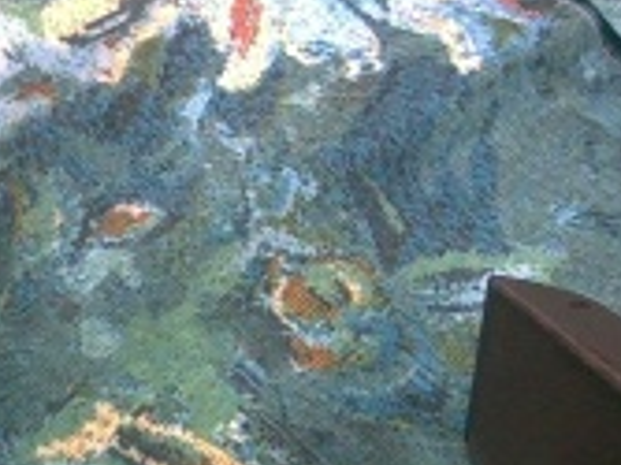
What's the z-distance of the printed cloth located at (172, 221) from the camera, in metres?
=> 0.122
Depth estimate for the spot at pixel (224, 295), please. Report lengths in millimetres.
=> 117
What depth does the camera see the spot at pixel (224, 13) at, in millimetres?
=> 148
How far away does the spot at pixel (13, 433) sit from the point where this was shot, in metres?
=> 0.098
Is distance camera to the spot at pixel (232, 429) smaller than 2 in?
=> no
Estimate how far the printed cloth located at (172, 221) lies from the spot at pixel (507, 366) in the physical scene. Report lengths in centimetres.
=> 5.4
